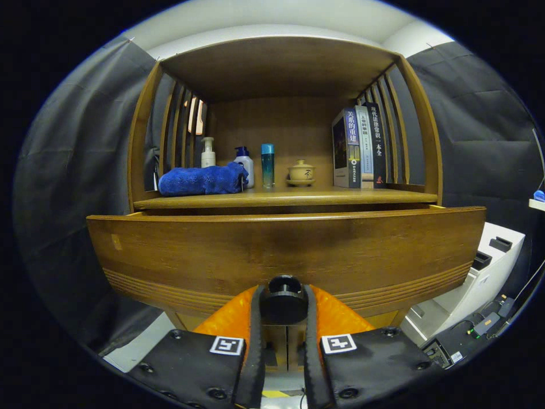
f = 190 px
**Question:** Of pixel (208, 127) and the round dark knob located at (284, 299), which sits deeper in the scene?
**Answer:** pixel (208, 127)

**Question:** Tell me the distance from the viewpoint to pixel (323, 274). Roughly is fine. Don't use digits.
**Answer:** sixteen centimetres

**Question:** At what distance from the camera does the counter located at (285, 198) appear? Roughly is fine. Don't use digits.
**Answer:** twenty-six centimetres

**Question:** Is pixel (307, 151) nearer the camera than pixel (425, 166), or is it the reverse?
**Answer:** pixel (425, 166)

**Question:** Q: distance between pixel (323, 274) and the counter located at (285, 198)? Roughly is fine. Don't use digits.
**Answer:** thirteen centimetres

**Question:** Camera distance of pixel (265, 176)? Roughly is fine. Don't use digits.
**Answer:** fifty-six centimetres

